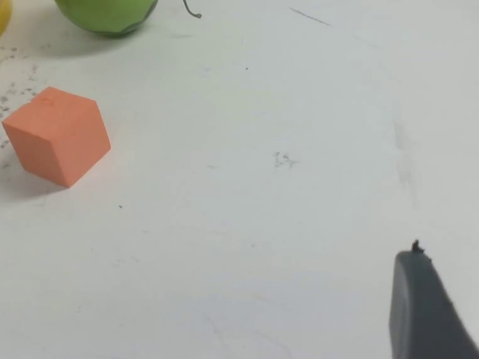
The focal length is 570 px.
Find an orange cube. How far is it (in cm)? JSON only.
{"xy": [56, 131], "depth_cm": 29.2}
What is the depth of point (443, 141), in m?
0.313
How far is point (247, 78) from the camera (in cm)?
37.0
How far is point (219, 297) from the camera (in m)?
0.254
